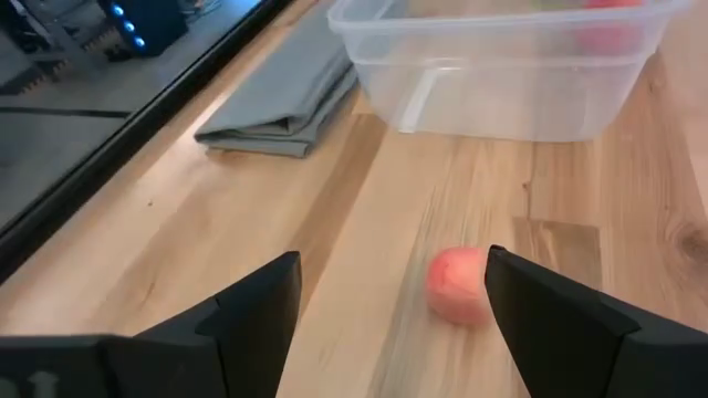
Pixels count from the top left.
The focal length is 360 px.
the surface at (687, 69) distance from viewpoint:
9.3 inches
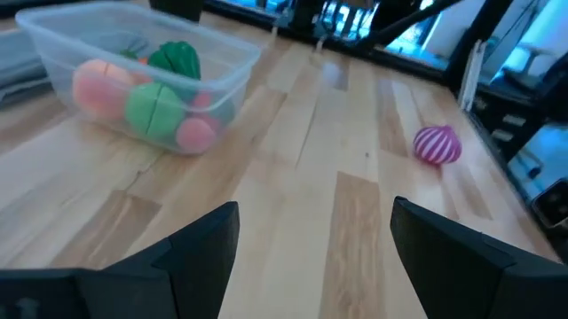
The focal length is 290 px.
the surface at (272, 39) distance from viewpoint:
24.6 inches
